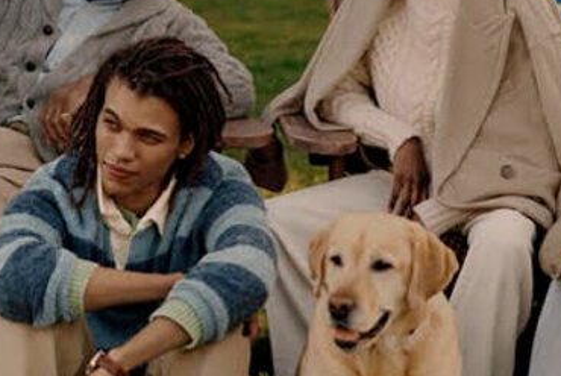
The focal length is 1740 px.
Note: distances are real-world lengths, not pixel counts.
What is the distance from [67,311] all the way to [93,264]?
0.13 metres

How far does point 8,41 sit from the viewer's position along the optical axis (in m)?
5.01

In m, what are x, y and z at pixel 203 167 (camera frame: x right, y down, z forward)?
(-0.18, -0.05, 4.06)

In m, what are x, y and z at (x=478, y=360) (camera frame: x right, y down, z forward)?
(0.48, 0.42, 4.23)

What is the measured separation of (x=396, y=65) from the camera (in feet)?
15.7

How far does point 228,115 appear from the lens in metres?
4.83

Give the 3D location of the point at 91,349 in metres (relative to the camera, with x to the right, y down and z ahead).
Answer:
(-0.43, 0.37, 3.98)

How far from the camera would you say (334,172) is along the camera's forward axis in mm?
5031

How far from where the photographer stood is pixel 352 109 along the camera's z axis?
15.8 ft

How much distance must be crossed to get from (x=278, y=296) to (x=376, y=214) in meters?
0.82

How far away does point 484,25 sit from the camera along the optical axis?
448cm

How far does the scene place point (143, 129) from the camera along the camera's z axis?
390 centimetres

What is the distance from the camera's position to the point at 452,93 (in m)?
4.51

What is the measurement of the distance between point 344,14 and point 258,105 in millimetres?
4211

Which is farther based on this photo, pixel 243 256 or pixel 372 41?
pixel 372 41

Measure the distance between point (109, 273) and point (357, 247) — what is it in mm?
551

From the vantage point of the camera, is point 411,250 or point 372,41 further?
point 372,41

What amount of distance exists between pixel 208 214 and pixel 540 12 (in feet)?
3.61

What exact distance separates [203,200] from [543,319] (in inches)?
32.7

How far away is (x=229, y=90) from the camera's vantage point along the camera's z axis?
188 inches
